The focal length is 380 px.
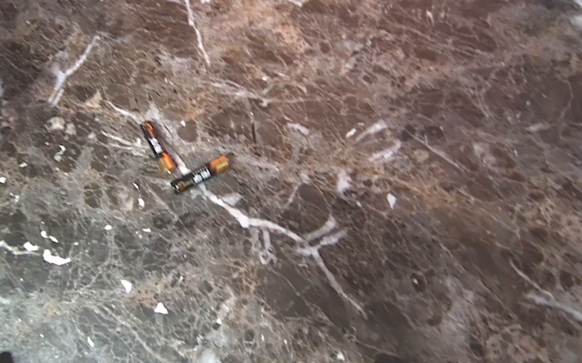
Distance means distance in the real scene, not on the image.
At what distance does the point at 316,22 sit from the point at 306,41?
18mm

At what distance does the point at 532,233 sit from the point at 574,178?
4.4 centimetres

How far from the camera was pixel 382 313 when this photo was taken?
0.826 feet

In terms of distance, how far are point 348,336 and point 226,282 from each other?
7.7 cm

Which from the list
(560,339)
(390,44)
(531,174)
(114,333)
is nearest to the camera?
(114,333)

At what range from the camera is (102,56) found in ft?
0.948

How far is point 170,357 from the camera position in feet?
0.756

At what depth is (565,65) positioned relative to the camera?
0.312 meters

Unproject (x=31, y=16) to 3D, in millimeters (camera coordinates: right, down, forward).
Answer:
(-238, -144, 296)

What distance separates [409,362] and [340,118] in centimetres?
14.8

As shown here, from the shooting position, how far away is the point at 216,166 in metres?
0.261

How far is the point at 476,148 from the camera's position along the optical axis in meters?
0.288

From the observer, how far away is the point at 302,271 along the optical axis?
0.254m

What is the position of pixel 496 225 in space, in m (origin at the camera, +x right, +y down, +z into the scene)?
(0.118, 0.024, 0.274)

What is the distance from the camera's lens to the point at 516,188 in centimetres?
28.2

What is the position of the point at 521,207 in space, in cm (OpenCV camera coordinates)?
(13.3, 1.4, 27.9)

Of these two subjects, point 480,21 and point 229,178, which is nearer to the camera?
point 229,178

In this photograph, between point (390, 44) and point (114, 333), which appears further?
point (390, 44)

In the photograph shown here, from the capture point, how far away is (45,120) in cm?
26.8

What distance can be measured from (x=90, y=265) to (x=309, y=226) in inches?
5.99

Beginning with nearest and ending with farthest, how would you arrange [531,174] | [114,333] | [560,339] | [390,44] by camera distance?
[114,333] < [560,339] < [531,174] < [390,44]

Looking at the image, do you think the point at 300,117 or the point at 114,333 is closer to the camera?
the point at 114,333

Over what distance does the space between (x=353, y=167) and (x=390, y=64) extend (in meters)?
0.082
